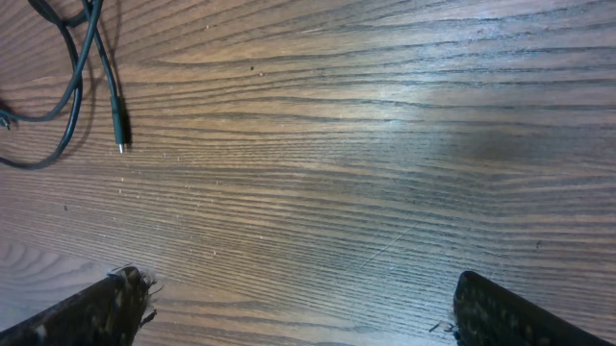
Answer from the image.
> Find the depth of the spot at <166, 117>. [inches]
From the viewpoint of this photo, the spot at <166, 117> is 8 in away.
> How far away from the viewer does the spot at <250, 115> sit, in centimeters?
From the viewpoint of this photo, the spot at <250, 115> is 18 cm away.
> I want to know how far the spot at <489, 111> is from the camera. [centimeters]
The spot at <489, 111> appears at a camera distance of 13 cm.
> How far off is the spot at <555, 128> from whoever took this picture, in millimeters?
The distance from the camera to the spot at <555, 128> is 126 mm.
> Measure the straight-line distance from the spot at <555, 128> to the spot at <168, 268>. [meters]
The actual distance between the spot at <555, 128> and the spot at <168, 268> is close to 0.25 m.
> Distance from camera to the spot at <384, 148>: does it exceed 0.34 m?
No
